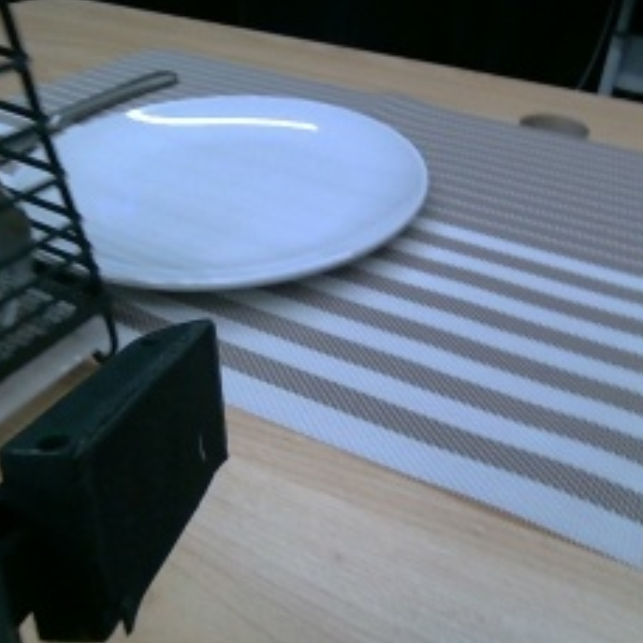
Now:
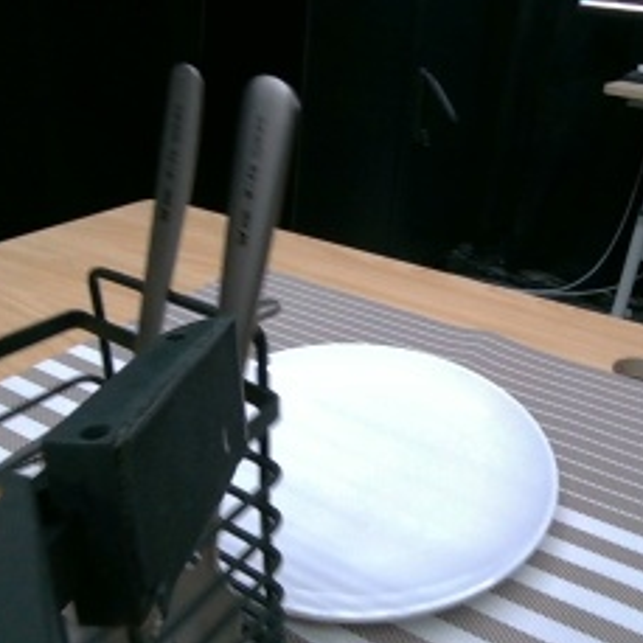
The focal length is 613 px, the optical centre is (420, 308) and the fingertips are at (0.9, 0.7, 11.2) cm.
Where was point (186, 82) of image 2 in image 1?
out of view
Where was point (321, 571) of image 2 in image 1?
[143, 253]
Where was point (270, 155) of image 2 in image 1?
out of view
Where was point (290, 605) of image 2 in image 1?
[108, 274]
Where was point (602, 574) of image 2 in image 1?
[452, 265]
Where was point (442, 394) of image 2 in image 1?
[322, 135]
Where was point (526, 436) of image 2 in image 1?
[399, 161]
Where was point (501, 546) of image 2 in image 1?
[342, 239]
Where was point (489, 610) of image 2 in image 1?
[327, 289]
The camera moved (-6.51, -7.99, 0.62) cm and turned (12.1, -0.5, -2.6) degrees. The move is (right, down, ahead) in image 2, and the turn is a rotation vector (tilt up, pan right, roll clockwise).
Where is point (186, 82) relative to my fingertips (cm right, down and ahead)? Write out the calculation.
In image 1: out of view, so can't triangulate
Depth by eye ≈ 14.6 cm
Right of the camera = (x - centre x) · depth / focal length = (186 - 420) · 14.6 / 613 = -5.6 cm
Down from the camera = (y - centre y) · depth / focal length = (82 - 308) · 14.6 / 613 = -5.4 cm
From the fingertips = (right, down, depth) - fingertips = (-5.6, -5.4, 14.6) - (0.9, 0.7, 11.2) = (-6.5, -6.1, 3.4) cm
Between the fingers? no
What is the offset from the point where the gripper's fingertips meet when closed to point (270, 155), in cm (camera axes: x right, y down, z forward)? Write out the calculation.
In image 1: out of view, so can't triangulate
Depth by eye ≈ 14.0 cm
Right of the camera = (x - centre x) · depth / focal length = (270 - 420) · 14.0 / 613 = -3.4 cm
Down from the camera = (y - centre y) · depth / focal length = (155 - 308) · 14.0 / 613 = -3.5 cm
From the fingertips = (right, down, depth) - fingertips = (-3.4, -3.5, 14.0) - (0.9, 0.7, 11.2) = (-4.3, -4.2, 2.8) cm
Between the fingers? no
